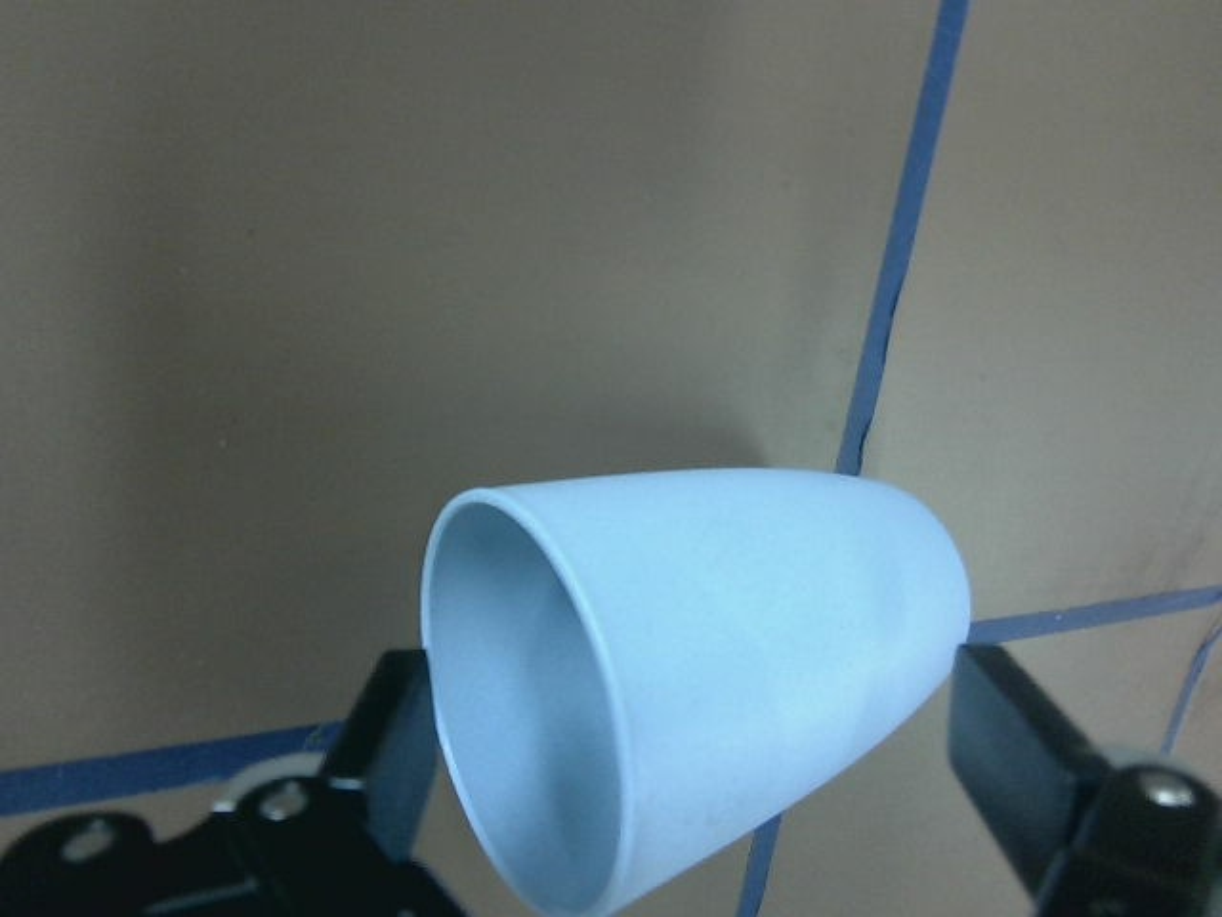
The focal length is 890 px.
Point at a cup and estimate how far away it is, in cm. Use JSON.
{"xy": [669, 650], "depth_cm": 14.3}
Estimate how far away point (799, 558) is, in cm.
16.8
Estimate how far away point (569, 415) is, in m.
0.205
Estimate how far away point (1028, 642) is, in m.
0.327
